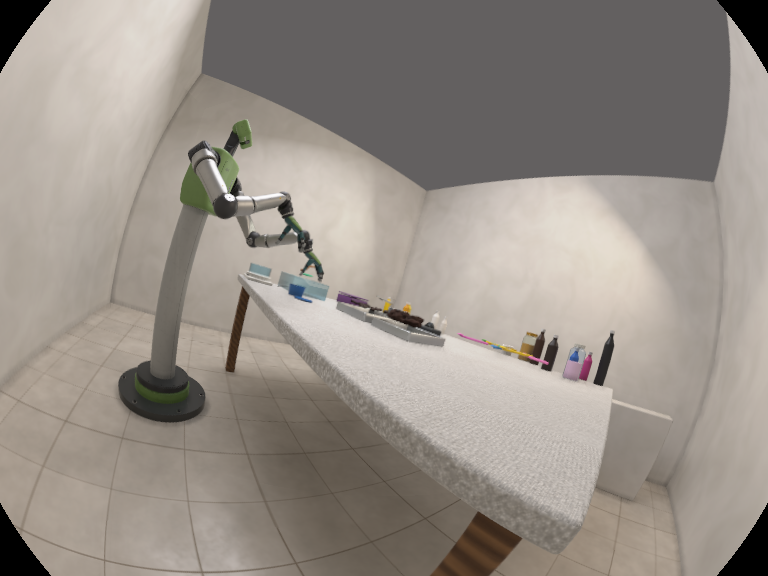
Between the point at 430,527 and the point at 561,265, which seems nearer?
the point at 430,527

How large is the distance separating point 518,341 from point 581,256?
3.454 feet

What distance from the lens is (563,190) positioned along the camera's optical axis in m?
2.270

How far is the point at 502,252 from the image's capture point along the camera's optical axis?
108.55 inches

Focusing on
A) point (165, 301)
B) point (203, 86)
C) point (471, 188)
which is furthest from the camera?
point (471, 188)

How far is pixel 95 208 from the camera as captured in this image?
1.013 metres

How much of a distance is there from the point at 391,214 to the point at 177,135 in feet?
9.742

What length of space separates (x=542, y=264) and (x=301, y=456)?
2.609 meters

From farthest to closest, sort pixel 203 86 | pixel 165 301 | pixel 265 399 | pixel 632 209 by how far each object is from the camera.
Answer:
pixel 203 86 > pixel 632 209 > pixel 265 399 > pixel 165 301

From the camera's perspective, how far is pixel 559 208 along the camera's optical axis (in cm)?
228.8

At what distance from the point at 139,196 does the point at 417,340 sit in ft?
9.641

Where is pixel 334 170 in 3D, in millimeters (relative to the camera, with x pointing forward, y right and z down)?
(3056, -619, -1468)

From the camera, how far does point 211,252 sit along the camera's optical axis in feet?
7.750

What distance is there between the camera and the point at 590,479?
0.181 metres

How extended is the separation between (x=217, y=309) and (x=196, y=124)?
6.773 ft

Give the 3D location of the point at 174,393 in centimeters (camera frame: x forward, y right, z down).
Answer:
(97.7, -106.5, 53.6)

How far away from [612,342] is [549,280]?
1.372 meters

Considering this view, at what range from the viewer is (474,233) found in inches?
122.88

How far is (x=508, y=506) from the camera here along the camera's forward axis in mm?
167

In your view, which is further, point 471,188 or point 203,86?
point 471,188

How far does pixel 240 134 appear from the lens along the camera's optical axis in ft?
3.360

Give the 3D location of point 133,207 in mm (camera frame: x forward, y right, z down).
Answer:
(1739, -2533, -814)

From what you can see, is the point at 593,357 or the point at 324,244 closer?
the point at 593,357
